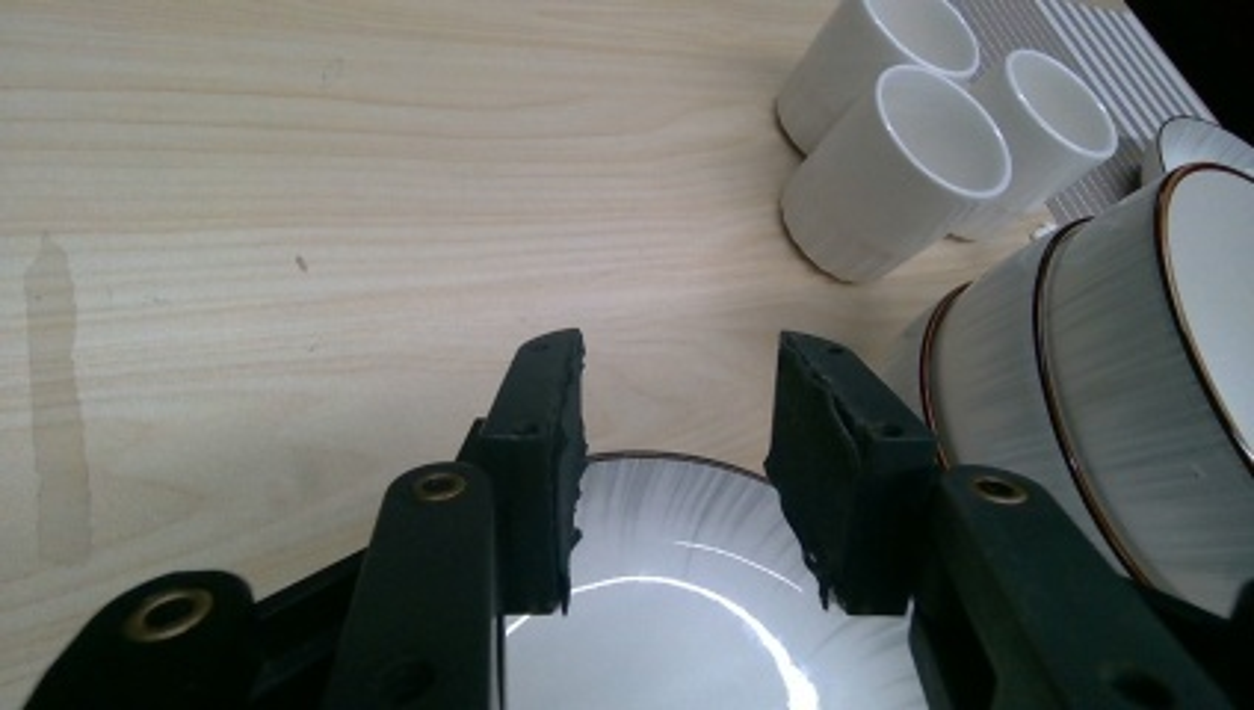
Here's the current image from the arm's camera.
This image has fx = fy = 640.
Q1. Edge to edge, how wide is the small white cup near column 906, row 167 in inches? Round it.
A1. 2 inches

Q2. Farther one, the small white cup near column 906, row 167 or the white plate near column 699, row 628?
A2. I'd go with the small white cup.

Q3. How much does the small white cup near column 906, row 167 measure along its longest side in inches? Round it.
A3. I make the small white cup near column 906, row 167 about 3 inches.

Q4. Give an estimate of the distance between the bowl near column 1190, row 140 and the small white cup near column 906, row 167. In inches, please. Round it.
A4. Close to 14 inches.

